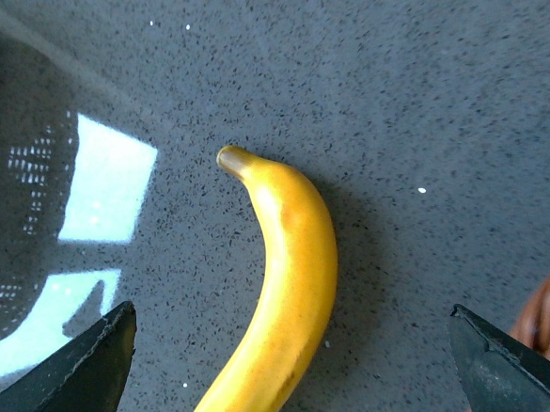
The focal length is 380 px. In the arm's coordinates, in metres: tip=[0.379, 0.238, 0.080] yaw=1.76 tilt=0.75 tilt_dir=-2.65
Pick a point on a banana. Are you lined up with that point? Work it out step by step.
Banana: pixel (257, 381)
Spot straight below the gripper: (325, 308)
Offset right in the picture ≈ -0.035 m
Offset up in the picture ≈ -0.037 m
Picture right, in the arm's axes = (cos(yaw), sin(yaw)) = (cos(1.76), sin(1.76)) = (-0.188, 0.982)
Picture up, in the arm's axes = (-sin(yaw), cos(yaw)) = (-0.982, -0.188)
Move = offset right · picture right + offset up · picture up = -0.035 · (-0.188, 0.982) + (-0.037) · (-0.982, -0.188) = (0.043, -0.027) m
Goal = tip + move = (0.379, 0.238) + (0.043, -0.027) = (0.422, 0.211) m
Distance to move = √(0.043² + (-0.027)²) = 0.051 m
Lined up (within 0.02 m)? 0.051 ≥ 0.02, so no
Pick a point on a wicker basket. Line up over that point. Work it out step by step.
Wicker basket: pixel (537, 328)
Spot straight below the gripper: (325, 308)
Offset right in the picture ≈ 0.083 m
Offset up in the picture ≈ -0.006 m
Picture right, in the arm's axes = (cos(yaw), sin(yaw)) = (cos(1.76), sin(1.76)) = (-0.188, 0.982)
Picture up, in the arm's axes = (-sin(yaw), cos(yaw)) = (-0.982, -0.188)
Move = offset right · picture right + offset up · picture up = 0.083 · (-0.188, 0.982) + (-0.006) · (-0.982, -0.188) = (-0.010, 0.083) m
Goal = tip + move = (0.379, 0.238) + (-0.010, 0.083) = (0.369, 0.321) m
Distance to move = √((-0.010)² + 0.083²) = 0.084 m
Lined up before moving (within 0.02 m)? 0.084 ≥ 0.02, so no
